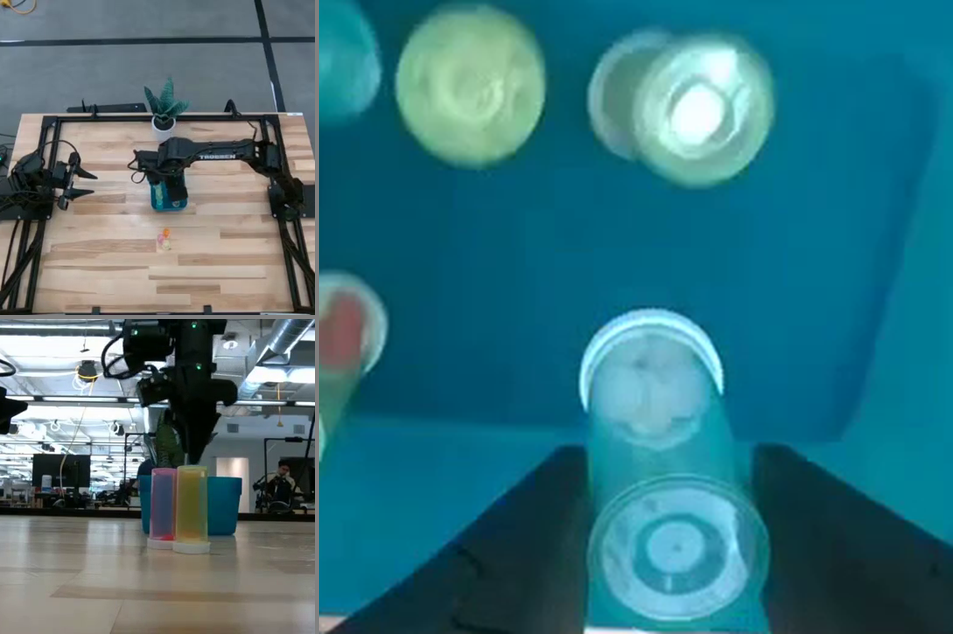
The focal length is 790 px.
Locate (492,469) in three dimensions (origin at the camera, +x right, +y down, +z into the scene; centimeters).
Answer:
(-3.8, 4.1, 20.7)

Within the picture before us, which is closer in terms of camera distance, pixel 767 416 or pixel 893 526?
pixel 893 526

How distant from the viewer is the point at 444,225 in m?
0.19

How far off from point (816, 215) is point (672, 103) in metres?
0.09

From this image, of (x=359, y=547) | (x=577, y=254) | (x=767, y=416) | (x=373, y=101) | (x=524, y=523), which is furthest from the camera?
(x=767, y=416)

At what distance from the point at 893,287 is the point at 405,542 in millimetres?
138

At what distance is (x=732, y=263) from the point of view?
0.20 metres

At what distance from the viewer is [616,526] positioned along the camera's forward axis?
0.09 m

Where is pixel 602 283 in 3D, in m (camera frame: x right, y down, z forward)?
(-0.009, -0.008, 0.200)

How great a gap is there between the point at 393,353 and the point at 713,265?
0.08 metres

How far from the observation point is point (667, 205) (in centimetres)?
19.6

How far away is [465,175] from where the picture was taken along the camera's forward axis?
0.612 feet

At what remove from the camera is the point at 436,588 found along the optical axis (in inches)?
2.55

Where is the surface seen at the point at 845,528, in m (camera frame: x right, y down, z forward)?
(0.021, 0.021, 0.080)

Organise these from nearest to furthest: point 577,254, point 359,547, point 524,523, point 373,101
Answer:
point 524,523
point 359,547
point 373,101
point 577,254

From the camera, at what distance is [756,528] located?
9.2 cm

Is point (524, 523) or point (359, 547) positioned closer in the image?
point (524, 523)

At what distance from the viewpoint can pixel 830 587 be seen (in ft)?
0.26

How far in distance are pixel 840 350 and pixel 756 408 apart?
1.07 inches

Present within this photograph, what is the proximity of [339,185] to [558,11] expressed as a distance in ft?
0.21

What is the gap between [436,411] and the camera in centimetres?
20.4

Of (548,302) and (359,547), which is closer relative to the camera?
(359,547)

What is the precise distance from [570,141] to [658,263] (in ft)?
0.12
